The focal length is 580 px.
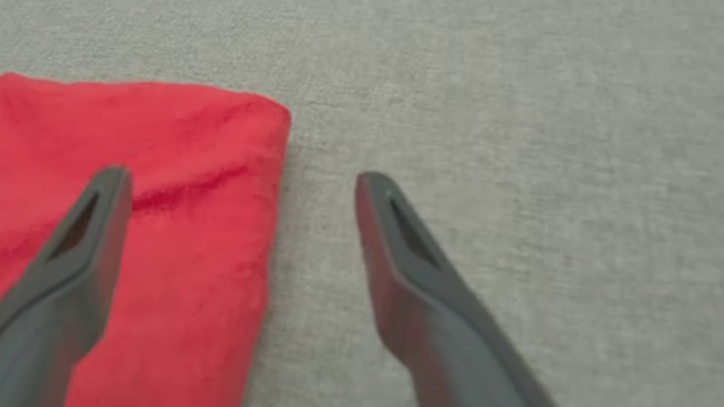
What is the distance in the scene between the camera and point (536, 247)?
169 mm

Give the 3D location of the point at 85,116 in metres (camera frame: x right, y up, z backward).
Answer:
(-0.087, 0.028, -0.169)

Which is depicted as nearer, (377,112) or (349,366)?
(349,366)

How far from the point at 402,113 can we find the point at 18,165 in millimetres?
130

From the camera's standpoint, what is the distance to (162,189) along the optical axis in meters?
0.157

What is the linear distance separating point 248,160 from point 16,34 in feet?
0.683

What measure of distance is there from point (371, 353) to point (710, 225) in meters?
0.098

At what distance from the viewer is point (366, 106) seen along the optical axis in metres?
0.214

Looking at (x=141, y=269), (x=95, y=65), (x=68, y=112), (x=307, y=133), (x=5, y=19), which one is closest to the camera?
(x=141, y=269)

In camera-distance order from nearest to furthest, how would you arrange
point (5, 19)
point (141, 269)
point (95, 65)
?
point (141, 269)
point (95, 65)
point (5, 19)

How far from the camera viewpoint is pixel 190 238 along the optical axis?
15.2 centimetres

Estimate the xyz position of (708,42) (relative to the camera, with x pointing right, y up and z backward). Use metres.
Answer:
(0.126, 0.060, -0.231)

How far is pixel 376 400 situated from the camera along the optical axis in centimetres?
14.2

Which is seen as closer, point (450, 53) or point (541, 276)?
point (541, 276)

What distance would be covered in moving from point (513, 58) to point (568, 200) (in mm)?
74

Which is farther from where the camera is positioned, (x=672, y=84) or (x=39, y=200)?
(x=672, y=84)

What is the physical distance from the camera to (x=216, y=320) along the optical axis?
0.459ft

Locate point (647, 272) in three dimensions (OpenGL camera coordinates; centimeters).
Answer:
(7.1, -1.7, -16.3)

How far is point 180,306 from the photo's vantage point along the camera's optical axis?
13.8 cm

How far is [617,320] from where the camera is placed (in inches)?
6.07

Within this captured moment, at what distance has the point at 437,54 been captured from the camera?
235mm

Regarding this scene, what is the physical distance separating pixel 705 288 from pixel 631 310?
20 millimetres
